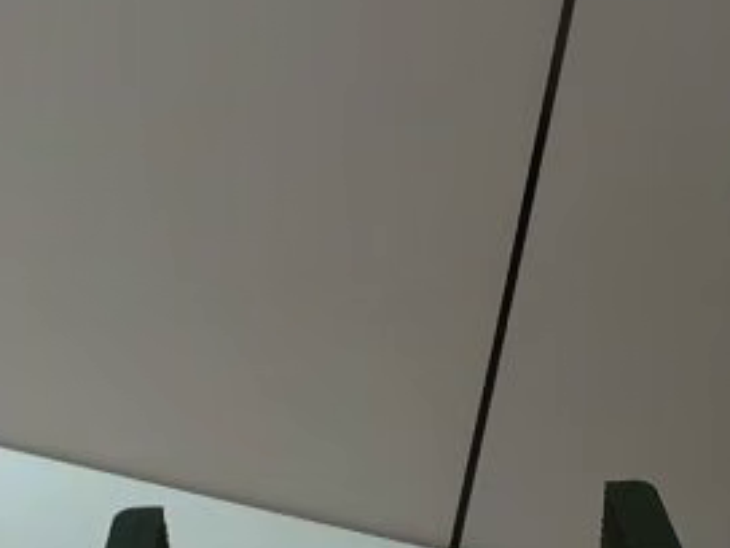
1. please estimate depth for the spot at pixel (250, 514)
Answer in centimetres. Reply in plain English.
The camera is separated from the spot at pixel (250, 514) by 46.4 centimetres.
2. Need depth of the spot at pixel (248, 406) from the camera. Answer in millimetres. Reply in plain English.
From where the picture was taken, the spot at pixel (248, 406) is about 453 millimetres away.
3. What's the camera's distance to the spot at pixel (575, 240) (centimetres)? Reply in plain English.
Seen from the camera, the spot at pixel (575, 240) lies at a depth of 39.4 centimetres.
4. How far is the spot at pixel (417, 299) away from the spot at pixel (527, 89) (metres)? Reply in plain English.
The distance from the spot at pixel (417, 299) to the spot at pixel (527, 89) is 0.095 metres.
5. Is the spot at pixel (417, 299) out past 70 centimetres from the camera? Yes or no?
no
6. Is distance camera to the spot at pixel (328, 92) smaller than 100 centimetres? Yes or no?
yes
